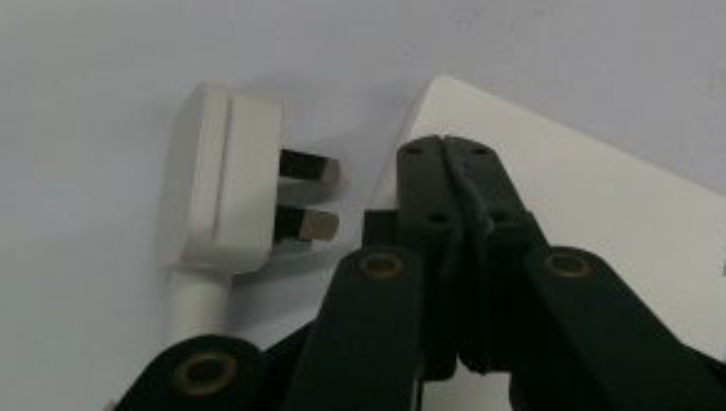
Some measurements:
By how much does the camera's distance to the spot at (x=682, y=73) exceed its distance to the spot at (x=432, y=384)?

around 1.9 inches

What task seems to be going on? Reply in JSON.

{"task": "plugging a white plug into a power strip or socket", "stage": "gripper closed and empty, plug not yet picked up"}

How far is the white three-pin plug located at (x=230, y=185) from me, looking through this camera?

around 4.0 inches

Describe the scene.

A black gripper with closed jaws reaches over a pale surface. To its left lies a white plug with its metal-tipped pins pointing right and a white cord below. A flat white object with a rounded corner lies beneath and to the right of the gripper.

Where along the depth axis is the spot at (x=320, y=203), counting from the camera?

around 5.4 inches

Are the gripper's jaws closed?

Yes, the jaws are pressed together.

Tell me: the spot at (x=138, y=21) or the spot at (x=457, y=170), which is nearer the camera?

the spot at (x=457, y=170)

